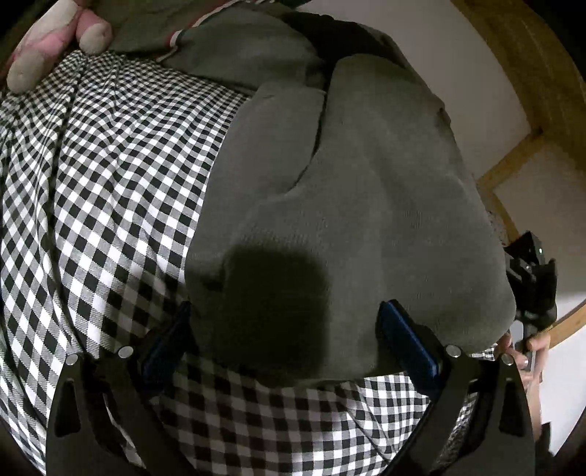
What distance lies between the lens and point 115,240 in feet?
0.336

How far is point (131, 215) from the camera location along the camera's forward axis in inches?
4.59

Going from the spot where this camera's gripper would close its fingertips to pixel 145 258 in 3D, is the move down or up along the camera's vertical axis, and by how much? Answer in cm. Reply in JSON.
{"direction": "up", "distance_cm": 2.6}

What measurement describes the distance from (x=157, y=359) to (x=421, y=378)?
0.099 meters

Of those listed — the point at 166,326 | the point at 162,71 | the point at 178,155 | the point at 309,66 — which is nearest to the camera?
the point at 166,326

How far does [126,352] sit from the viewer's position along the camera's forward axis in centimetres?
6.0

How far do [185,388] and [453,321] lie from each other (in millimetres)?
153

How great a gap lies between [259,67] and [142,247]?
0.313 m

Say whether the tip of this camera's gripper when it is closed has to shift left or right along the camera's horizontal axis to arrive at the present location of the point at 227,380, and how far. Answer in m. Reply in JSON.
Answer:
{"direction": "left", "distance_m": 0.035}

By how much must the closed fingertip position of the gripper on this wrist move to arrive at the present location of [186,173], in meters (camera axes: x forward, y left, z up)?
(0.032, 0.083, 0.091)

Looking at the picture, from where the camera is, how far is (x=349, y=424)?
122 millimetres

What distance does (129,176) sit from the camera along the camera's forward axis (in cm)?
12.8

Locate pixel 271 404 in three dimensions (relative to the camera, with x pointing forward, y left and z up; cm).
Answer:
(11.0, 1.1, -9.6)

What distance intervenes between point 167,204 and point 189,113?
131mm

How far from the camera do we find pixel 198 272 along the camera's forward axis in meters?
0.120

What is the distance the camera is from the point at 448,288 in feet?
0.367

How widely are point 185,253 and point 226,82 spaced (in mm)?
287

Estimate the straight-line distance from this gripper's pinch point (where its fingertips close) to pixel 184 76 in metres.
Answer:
0.338

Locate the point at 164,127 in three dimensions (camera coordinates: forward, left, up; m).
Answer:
(0.172, 0.120, 0.111)

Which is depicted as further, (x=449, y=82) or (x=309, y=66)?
(x=449, y=82)

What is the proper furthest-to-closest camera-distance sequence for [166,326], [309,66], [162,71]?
[309,66], [162,71], [166,326]

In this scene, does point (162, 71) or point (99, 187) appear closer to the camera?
point (99, 187)

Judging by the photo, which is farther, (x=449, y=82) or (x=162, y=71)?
(x=449, y=82)

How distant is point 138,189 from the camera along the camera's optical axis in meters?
0.128

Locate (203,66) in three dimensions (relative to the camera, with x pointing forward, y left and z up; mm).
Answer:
(244, 131, 266)

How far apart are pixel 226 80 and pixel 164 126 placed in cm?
16.4

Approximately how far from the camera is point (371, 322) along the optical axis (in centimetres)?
11.5
